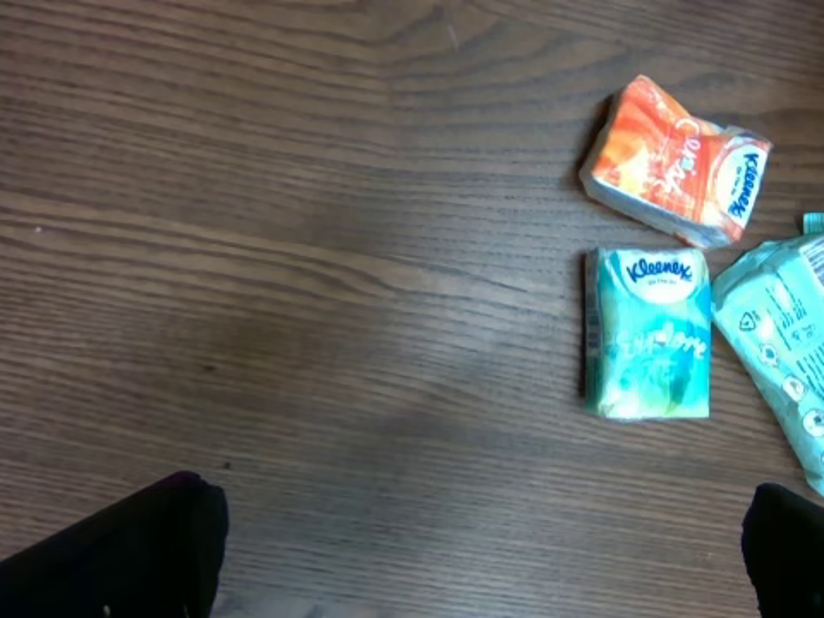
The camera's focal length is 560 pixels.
the orange box at (673, 169) alignment move from the gripper's centerline (mm): 84 right, 22 up
jaw tip to the barcode label at (823, 254) distance (mm): 232
distance camera to the orange box at (673, 169) (mm): 240
